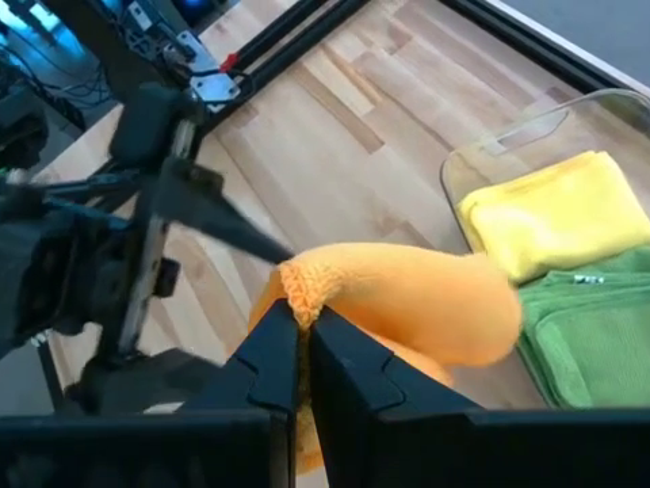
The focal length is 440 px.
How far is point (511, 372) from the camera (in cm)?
41.3
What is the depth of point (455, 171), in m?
0.498
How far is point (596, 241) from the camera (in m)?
0.390
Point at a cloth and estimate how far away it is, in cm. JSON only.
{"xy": [429, 300], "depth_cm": 12.3}
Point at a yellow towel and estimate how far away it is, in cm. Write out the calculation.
Position in the image: (557, 218)
Opposite edges: (539, 171), (572, 267)
Span in pixels = sqrt((572 - 539)**2 + (267 - 171)**2) = 102 px
Actual span ~ 9.9 cm
Depth = focal length * actual span / span in pixels = 440 * 9.9 / 102 = 42.7 cm
